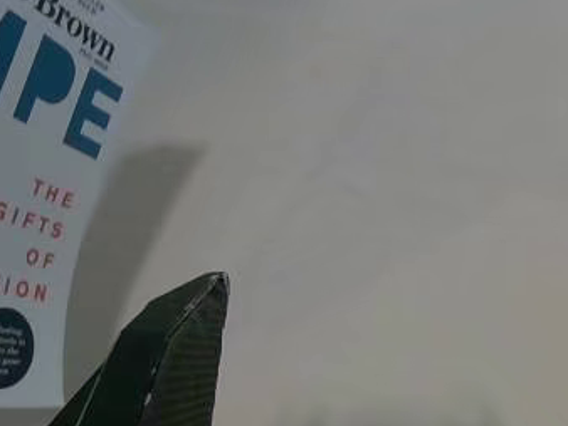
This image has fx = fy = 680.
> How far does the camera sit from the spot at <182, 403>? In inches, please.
3.4 inches or so.
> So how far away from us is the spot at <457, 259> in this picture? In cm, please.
Its depth is about 38.3 centimeters.
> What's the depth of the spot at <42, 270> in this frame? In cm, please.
Roughly 33.7 centimeters from the viewpoint.
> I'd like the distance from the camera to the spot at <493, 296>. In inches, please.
Somewhere near 14.2 inches.
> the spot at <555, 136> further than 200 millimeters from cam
Yes
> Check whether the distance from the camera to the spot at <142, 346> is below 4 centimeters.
No
